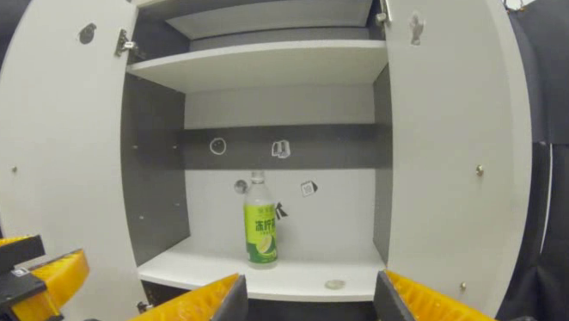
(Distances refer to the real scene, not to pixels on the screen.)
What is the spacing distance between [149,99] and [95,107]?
174 millimetres

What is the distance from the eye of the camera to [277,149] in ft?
2.248

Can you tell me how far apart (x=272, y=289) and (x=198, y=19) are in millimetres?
657

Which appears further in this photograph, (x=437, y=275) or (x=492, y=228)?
(x=437, y=275)

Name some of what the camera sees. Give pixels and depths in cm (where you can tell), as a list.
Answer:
- clear bottle (261, 219)
- small round disc (335, 285): 43.1 cm

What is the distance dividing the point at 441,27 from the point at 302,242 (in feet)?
2.075

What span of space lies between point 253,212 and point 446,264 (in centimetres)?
38.7

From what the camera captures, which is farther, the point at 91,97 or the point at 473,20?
the point at 91,97

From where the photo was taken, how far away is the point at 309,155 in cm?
67.3

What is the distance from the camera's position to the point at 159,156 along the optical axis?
583 mm

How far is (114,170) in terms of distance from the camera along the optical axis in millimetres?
420

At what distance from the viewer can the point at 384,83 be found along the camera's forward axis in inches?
19.02

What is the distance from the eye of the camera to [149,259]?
50.5cm

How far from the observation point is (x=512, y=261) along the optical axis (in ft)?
0.374

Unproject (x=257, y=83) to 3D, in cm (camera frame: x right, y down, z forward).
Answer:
(-6.7, -21.0, 64.4)

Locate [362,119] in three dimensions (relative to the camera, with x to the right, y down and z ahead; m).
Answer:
(0.188, -0.115, 0.647)

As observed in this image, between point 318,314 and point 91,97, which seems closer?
point 91,97

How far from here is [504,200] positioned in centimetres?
12.2
